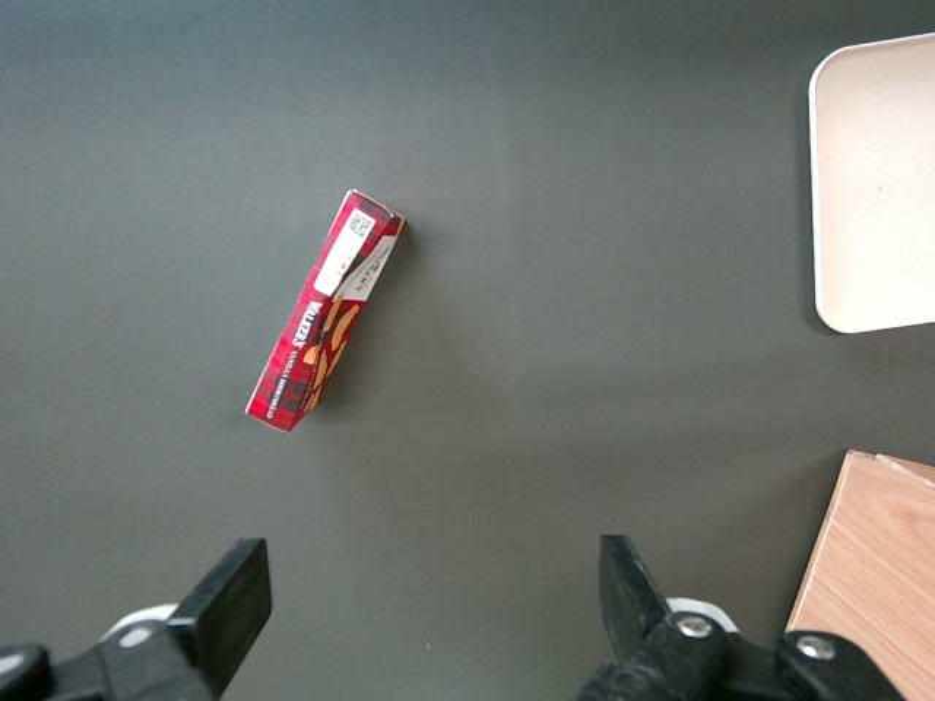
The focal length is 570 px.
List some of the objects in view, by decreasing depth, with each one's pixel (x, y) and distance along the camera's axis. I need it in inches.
white plastic tray: [872, 105], 21.0 in
red cookie box: [363, 234], 17.5 in

